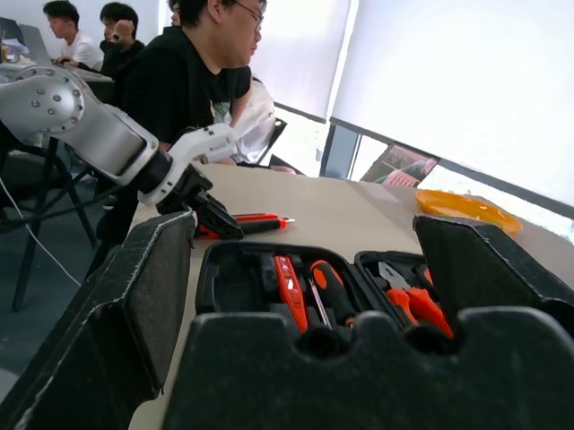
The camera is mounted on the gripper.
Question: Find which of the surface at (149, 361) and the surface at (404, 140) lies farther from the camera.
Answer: surface at (404, 140)

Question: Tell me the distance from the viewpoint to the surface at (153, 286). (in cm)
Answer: 6.8

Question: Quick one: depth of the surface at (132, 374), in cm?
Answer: 6.3

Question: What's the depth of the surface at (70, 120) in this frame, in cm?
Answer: 28.3

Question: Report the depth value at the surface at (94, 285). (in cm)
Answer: 6.0

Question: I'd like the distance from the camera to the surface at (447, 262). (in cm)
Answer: 8.6

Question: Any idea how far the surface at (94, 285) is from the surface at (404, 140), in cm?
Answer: 142.4

